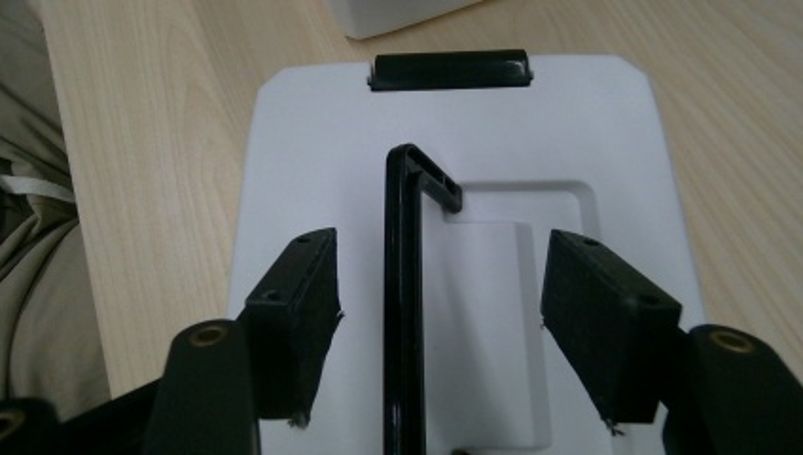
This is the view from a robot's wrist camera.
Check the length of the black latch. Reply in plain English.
Estimated 6.8 cm.
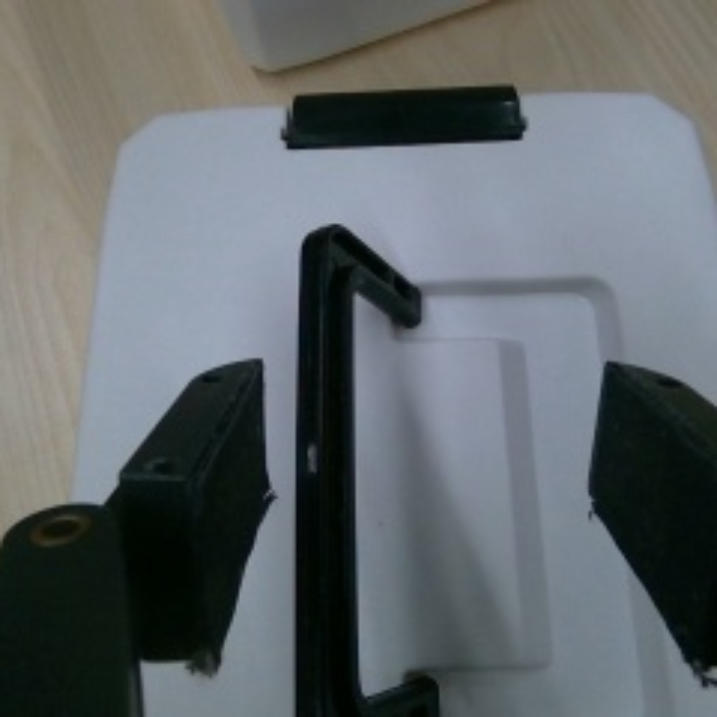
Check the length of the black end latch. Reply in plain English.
Estimated 6.9 cm.
